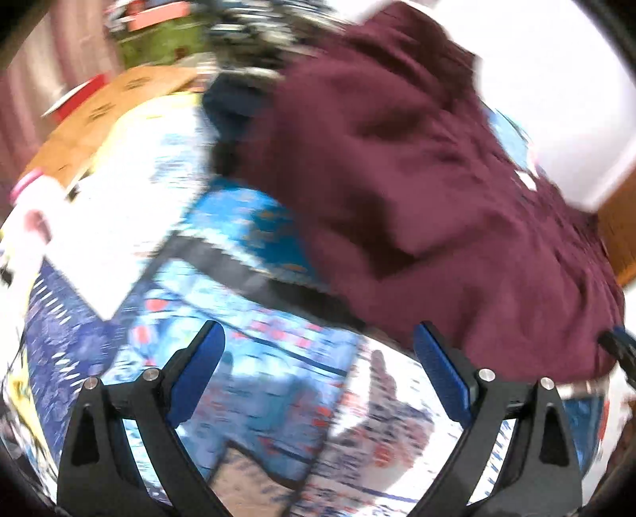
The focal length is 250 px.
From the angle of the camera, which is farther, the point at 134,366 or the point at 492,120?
the point at 492,120

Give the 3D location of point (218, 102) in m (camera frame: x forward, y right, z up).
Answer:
(0.163, -0.083, 0.129)

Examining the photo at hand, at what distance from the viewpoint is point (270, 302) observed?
7.41 inches

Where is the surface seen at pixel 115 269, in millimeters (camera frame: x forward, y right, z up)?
(178, -199, -13)

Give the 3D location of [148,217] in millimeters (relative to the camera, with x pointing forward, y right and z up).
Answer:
(200, -169, 39)

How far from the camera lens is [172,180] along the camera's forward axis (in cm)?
22.5

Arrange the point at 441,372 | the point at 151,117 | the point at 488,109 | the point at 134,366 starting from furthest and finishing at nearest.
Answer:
the point at 488,109, the point at 151,117, the point at 134,366, the point at 441,372

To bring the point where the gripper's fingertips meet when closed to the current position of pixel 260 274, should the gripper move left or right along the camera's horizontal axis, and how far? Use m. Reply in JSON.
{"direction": "left", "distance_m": 0.048}

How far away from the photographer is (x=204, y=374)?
0.08 metres

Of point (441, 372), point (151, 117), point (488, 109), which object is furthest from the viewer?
point (488, 109)

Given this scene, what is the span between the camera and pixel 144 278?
18.6 cm

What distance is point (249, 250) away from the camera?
0.21 meters

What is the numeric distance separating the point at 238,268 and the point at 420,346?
15.5 cm

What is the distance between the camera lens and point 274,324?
0.18 m

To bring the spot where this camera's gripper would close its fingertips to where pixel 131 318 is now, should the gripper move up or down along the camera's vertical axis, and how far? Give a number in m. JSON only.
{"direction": "down", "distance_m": 0.022}

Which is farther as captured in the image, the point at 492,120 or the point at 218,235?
the point at 492,120

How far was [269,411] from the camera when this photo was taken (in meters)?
0.14

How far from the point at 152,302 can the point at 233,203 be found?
12.3 centimetres

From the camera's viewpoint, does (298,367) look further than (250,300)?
No

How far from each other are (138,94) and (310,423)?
27.25 inches

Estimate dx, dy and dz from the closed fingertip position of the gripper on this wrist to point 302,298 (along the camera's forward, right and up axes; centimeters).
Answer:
(6.1, -1.2, 0.2)

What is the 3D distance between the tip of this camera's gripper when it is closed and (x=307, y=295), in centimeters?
6.3

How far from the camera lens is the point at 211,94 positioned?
0.15 meters

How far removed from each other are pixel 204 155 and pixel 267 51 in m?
0.17

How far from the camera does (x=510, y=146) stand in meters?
0.48

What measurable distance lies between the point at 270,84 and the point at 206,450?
0.28 m

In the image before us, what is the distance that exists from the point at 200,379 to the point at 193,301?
0.401 ft
